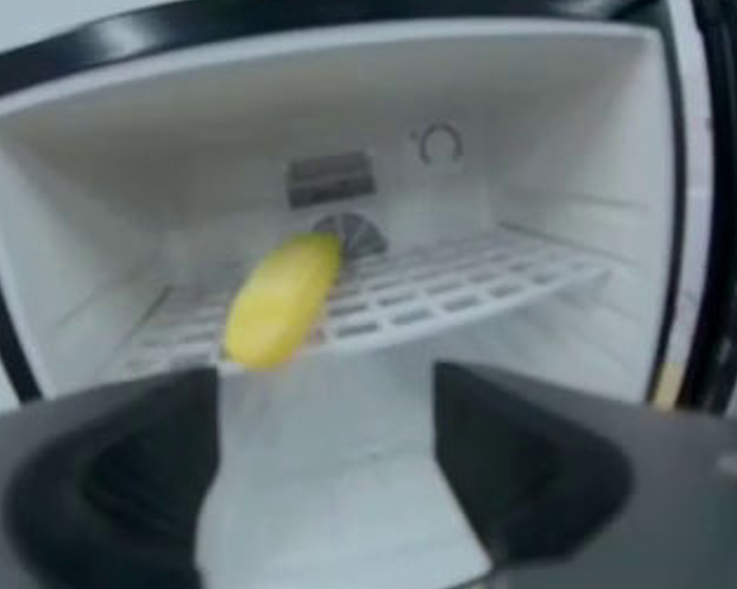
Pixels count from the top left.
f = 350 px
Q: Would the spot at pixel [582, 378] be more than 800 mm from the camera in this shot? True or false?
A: false
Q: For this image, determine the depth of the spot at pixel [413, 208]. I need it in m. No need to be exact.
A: 0.36 m
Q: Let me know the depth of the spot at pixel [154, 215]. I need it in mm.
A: 284 mm
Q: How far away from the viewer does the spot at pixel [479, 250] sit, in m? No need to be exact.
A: 0.33 m
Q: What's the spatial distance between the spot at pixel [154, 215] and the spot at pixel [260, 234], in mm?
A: 102 mm
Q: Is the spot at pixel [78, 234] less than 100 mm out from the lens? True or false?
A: false
